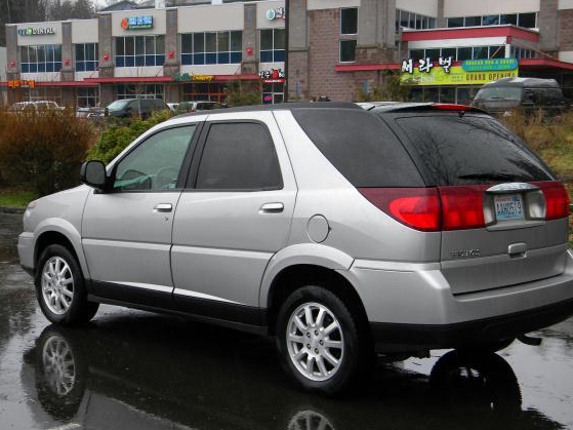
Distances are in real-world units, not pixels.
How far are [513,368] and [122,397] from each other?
2.79 meters

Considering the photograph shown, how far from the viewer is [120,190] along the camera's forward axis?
6.67m

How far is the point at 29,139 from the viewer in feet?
54.0

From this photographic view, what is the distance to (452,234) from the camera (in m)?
4.80

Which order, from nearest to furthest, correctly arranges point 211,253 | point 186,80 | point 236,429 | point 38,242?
1. point 236,429
2. point 211,253
3. point 38,242
4. point 186,80

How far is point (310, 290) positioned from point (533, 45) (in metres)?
55.1

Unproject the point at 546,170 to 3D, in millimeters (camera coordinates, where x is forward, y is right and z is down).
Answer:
(5579, 1783, -302)

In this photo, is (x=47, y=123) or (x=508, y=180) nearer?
(x=508, y=180)

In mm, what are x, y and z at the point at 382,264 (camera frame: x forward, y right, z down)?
(4829, 571, 291)

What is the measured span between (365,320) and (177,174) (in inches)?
80.2

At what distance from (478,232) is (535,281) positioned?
0.66m

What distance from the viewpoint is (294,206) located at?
530 centimetres

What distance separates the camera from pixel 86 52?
72743 mm

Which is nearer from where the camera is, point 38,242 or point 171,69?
point 38,242

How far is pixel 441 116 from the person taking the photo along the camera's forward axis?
5347 mm

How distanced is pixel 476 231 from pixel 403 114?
915mm

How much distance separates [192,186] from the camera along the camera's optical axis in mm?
6098

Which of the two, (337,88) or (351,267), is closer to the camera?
(351,267)

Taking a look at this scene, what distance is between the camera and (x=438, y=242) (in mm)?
4749

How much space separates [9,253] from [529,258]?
322 inches

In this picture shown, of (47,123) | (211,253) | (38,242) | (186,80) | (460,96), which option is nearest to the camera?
(211,253)

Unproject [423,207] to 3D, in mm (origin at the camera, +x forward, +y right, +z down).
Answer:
(4748, 800, -42)

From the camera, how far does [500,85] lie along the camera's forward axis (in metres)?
31.4
